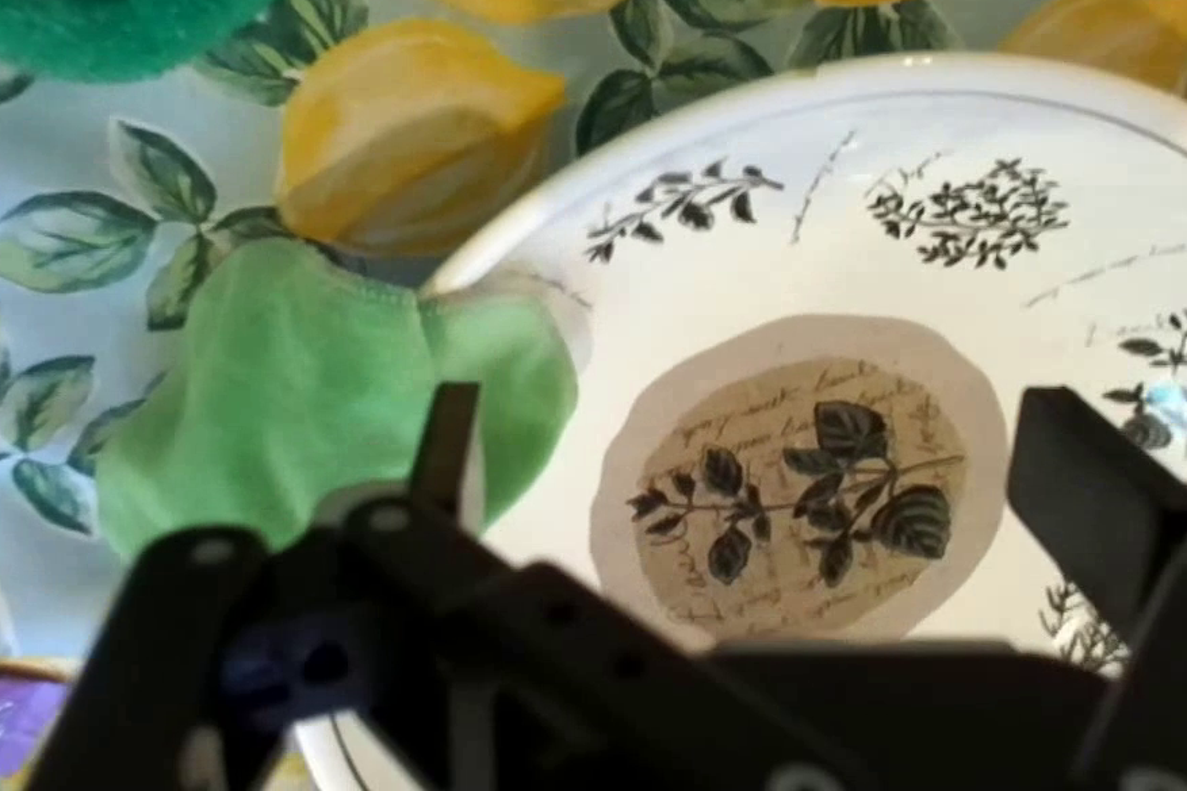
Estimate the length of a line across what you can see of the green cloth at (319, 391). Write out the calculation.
Physical size ~ 12.1 cm
Edges: (147, 401), (574, 377)
Size in pixels = sqrt((574 - 147)**2 + (401 - 377)**2) = 428 px
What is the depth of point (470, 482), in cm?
13.7
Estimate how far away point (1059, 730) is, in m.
0.09
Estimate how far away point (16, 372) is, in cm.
29.8
